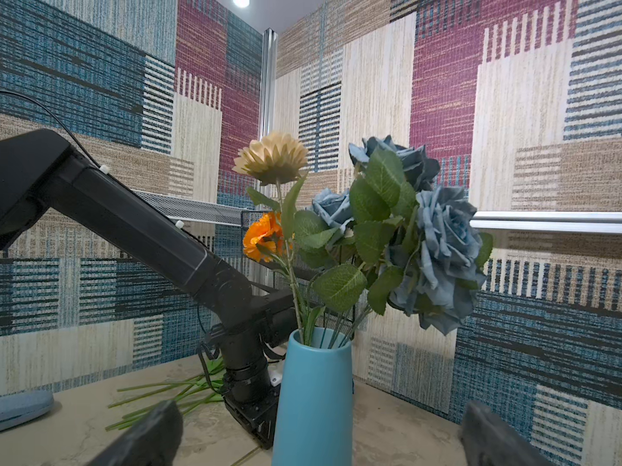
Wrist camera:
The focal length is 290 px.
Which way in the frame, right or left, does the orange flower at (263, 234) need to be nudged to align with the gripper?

right

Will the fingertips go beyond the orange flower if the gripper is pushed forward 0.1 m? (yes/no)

No

